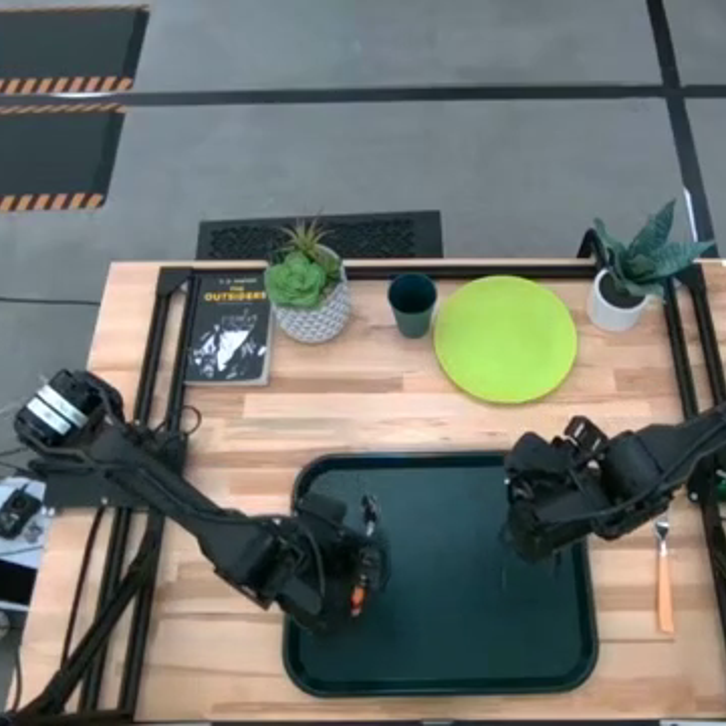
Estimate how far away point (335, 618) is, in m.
0.730
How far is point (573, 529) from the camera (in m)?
0.632
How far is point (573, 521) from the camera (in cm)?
63.2
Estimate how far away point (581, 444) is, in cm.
77.3
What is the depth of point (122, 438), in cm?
64.1
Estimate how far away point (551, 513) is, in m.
0.619
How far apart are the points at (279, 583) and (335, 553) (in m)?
0.120
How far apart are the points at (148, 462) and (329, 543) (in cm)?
26.3
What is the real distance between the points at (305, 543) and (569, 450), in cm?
34.9
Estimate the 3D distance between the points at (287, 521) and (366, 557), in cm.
15.0
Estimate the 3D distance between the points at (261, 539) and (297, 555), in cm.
5.6
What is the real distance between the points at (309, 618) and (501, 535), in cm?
23.2
